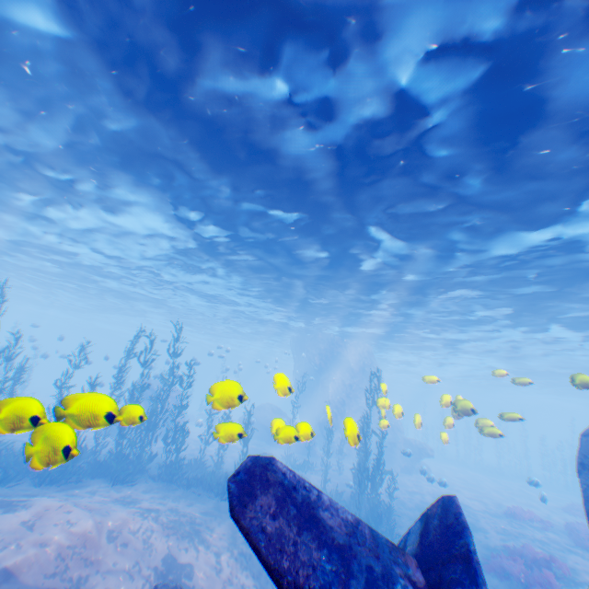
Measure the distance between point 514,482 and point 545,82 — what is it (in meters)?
42.7

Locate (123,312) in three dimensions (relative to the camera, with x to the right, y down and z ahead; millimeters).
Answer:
(-25542, 2685, 44062)

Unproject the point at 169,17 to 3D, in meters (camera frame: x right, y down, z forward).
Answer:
(-2.79, -6.21, 6.59)

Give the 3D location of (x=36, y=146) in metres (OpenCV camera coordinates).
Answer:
(-10.11, -5.78, 11.53)

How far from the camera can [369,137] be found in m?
8.68

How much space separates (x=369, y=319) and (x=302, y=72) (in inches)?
858

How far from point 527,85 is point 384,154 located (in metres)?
3.54

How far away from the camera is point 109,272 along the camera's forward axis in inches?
1024

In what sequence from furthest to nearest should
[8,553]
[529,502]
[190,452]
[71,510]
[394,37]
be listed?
[529,502] > [190,452] > [71,510] > [8,553] > [394,37]

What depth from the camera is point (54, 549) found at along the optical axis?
7.67 meters

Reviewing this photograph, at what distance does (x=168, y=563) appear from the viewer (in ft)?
30.8

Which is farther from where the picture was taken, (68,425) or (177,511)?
(177,511)

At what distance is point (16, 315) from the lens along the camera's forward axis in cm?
7369

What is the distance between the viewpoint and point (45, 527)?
8.02 meters

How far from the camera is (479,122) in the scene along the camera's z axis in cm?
772

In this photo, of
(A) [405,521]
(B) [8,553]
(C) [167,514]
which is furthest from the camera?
(A) [405,521]

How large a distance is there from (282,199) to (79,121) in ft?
24.2

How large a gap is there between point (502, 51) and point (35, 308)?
74117mm

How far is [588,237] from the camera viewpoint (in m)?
11.3

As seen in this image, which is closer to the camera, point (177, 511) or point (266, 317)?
point (177, 511)

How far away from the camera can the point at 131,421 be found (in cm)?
433

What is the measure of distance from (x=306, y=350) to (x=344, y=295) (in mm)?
13731

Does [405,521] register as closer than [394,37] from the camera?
No
